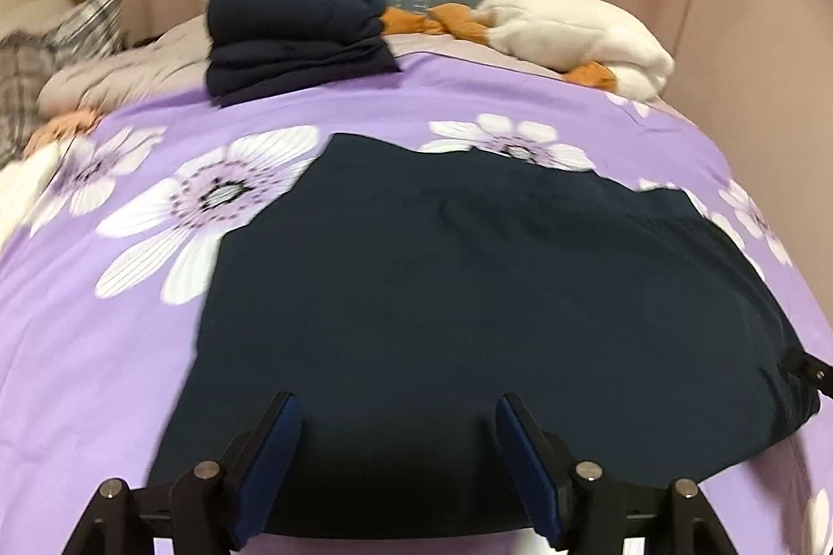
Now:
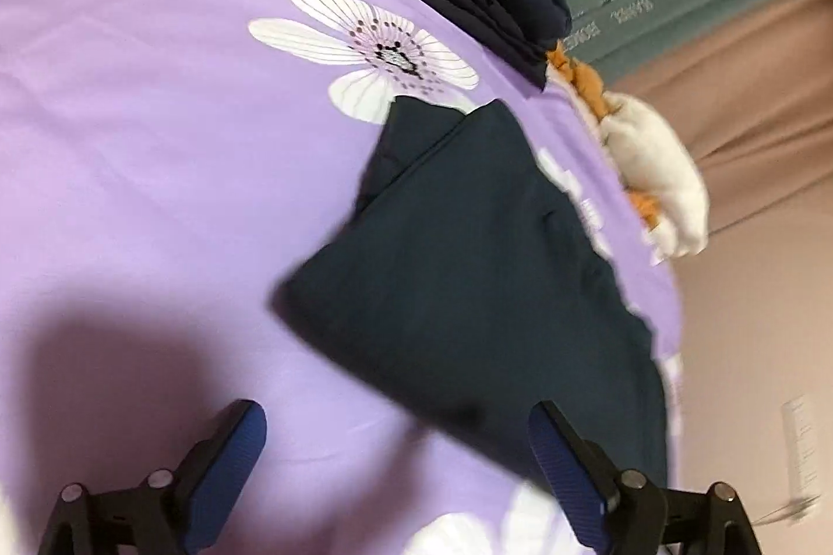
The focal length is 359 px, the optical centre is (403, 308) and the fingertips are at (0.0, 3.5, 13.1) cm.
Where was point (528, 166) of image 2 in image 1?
[393, 166]
